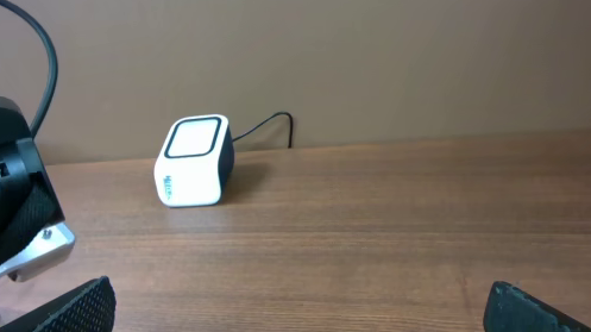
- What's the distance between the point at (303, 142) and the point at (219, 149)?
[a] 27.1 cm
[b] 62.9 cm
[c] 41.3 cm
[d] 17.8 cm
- [d]
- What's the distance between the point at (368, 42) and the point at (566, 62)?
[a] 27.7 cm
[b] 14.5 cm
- [a]
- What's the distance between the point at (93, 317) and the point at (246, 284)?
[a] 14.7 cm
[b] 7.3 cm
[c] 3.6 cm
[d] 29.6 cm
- [d]
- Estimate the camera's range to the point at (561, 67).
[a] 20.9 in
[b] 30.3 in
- [a]
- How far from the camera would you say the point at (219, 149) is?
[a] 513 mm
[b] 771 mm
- [a]
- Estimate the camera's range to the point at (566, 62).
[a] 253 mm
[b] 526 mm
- [b]
